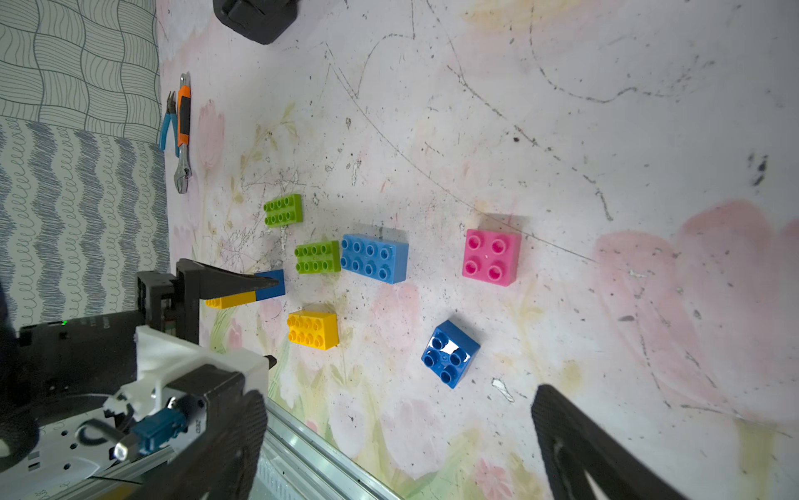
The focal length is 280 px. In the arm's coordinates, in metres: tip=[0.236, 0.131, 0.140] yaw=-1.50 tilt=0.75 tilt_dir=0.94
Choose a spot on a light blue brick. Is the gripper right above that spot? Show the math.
Light blue brick: pixel (373, 257)
Spot straight below the gripper: (503, 318)
Offset right in the image ≈ -0.108 m
Offset up in the image ≈ 0.038 m
Image right, in the arm's axes = (cos(yaw), sin(yaw)) = (cos(-1.50), sin(-1.50)) = (0.071, -0.997)
Image up, in the arm's axes = (-sin(yaw), cos(yaw)) = (0.997, 0.071)
Move = offset right × image right + offset up × image up = -0.108 × (0.071, -0.997) + 0.038 × (0.997, 0.071) = (0.030, 0.110) m
Goal = tip + move = (0.236, 0.131) + (0.030, 0.110) = (0.266, 0.241) m
Distance to move = √(0.030² + 0.110²) = 0.114 m
Lined up (within 0.02 m)? 0.114 ≥ 0.02, so no
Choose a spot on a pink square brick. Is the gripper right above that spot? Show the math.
Pink square brick: pixel (492, 248)
Spot straight below the gripper: (503, 318)
Offset right in the image ≈ -0.001 m
Offset up in the image ≈ 0.047 m
Image right, in the arm's axes = (cos(yaw), sin(yaw)) = (cos(-1.50), sin(-1.50)) = (0.071, -0.997)
Image up, in the arm's axes = (-sin(yaw), cos(yaw)) = (0.997, 0.071)
Move = offset right × image right + offset up × image up = -0.001 × (0.071, -0.997) + 0.047 × (0.997, 0.071) = (0.047, 0.004) m
Goal = tip + move = (0.236, 0.131) + (0.047, 0.004) = (0.283, 0.135) m
Distance to move = √(0.047² + 0.004²) = 0.047 m
Lined up (within 0.02 m)? 0.047 ≥ 0.02, so no
